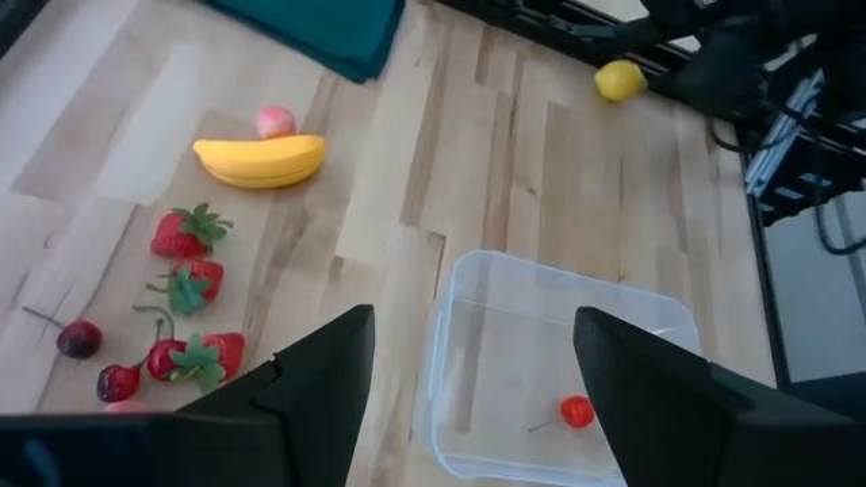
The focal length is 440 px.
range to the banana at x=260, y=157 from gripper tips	27.0 cm
